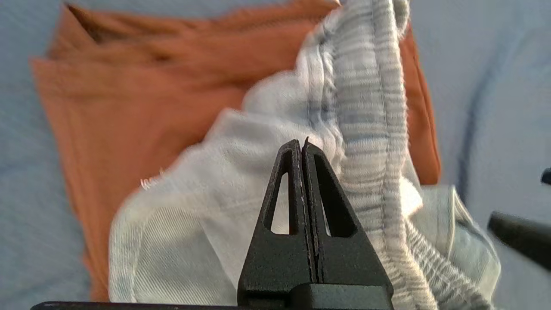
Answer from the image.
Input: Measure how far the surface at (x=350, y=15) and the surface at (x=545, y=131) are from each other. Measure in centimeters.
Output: My estimate is 37.6 centimeters.
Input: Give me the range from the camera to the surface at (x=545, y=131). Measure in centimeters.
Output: 35.8 centimeters, roughly.
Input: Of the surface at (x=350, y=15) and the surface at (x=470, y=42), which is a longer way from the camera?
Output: The surface at (x=470, y=42) is deeper.
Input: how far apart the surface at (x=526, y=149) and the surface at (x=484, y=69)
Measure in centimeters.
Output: About 11.3 centimeters.
